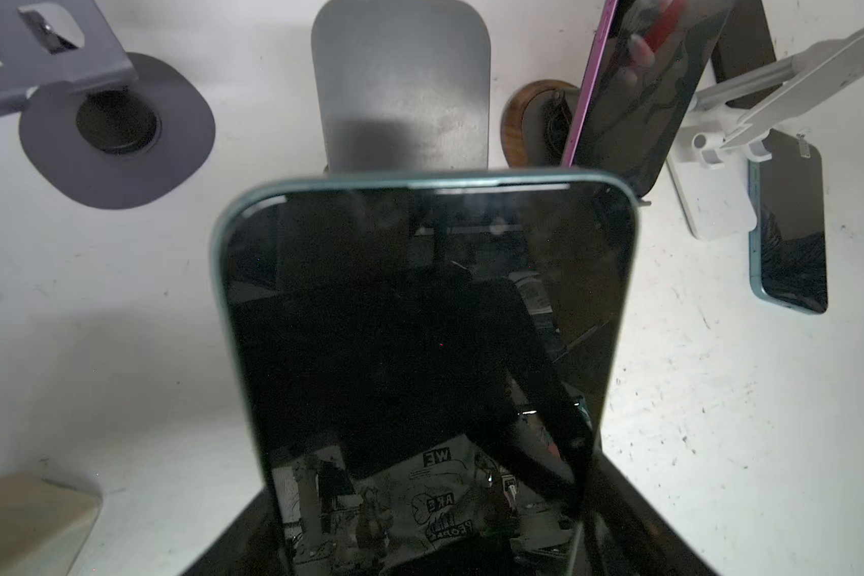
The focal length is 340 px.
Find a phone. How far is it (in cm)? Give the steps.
Position in the image: (787, 238)
Edges: (786, 134), (789, 307)
Apparent size = √((789 − 786)² + (307 − 134)²) = 173 px
True size ≈ 14.7 cm
Distance from the camera = focal length × true size / apparent size = 340 × 14.7 / 173 = 28.9 cm
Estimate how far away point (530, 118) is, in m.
0.241
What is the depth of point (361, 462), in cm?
6.6
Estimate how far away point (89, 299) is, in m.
0.167
